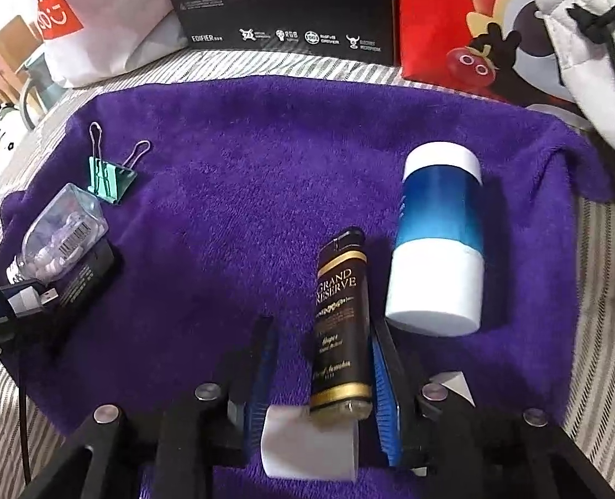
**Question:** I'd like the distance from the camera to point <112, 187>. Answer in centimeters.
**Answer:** About 19.6 centimeters from the camera.

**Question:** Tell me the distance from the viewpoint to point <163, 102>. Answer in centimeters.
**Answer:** The depth is 20.4 centimeters.

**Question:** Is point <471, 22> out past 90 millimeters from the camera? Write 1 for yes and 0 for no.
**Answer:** 1

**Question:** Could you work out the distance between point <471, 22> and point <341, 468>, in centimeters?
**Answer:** That's roughly 21.6 centimeters.

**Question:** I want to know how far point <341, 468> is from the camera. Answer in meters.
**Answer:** About 0.092 meters from the camera.

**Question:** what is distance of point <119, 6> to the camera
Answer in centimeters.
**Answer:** 21.9 centimeters from the camera.

